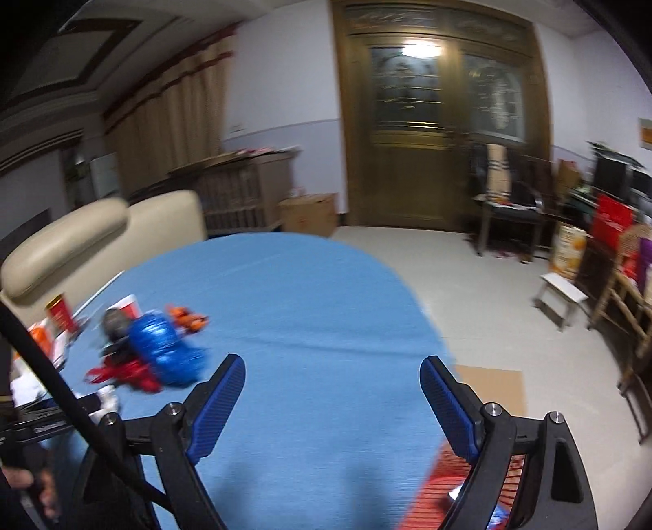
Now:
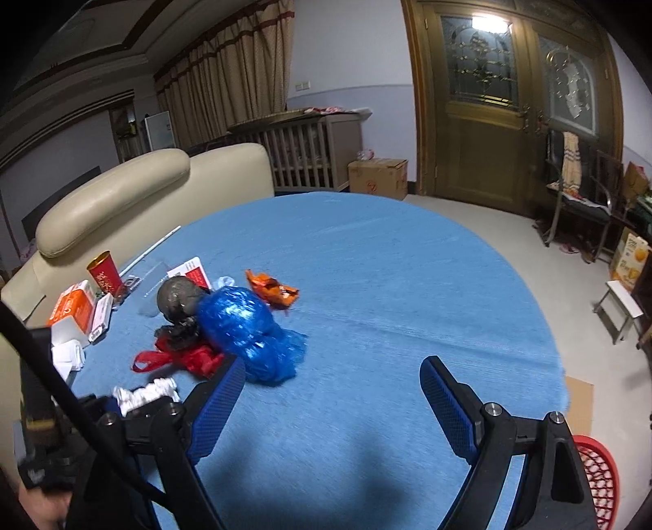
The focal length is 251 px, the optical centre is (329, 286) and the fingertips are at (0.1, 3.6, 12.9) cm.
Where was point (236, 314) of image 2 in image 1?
[151, 332]
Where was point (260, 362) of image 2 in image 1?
[167, 368]
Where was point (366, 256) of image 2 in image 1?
[266, 285]
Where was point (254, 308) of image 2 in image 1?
[165, 327]
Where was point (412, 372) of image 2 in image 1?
[286, 370]
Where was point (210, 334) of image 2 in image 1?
[135, 348]
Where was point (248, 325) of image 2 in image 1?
[159, 340]
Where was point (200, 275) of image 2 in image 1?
[136, 309]
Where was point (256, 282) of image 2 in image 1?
[176, 312]
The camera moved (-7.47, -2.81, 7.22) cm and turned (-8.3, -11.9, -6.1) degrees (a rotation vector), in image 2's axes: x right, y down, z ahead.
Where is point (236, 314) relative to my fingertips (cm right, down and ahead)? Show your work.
Match in image 1: (151, 332)
Lens distortion: too large to triangulate
Estimated depth: about 20.5 cm
Right of the camera: about -8.1 cm
Down from the camera: about 2.4 cm
Offset = (right, down, depth) - fingertips = (-8.1, 2.4, 20.5) - (0.1, 3.6, 12.9) = (-8.2, -1.2, 7.6) cm
Is that point where the fingertips would close? no
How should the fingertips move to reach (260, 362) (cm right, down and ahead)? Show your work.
Match in image 1: (167, 368)
Lens distortion: too large to triangulate
Estimated depth: about 19.9 cm
Right of the camera: about -5.9 cm
Down from the camera: about 6.4 cm
Offset = (right, down, depth) - fingertips = (-5.9, 6.4, 19.9) - (0.1, 3.6, 12.9) = (-6.0, 2.8, 7.0) cm
Is that point where the fingertips would close? no
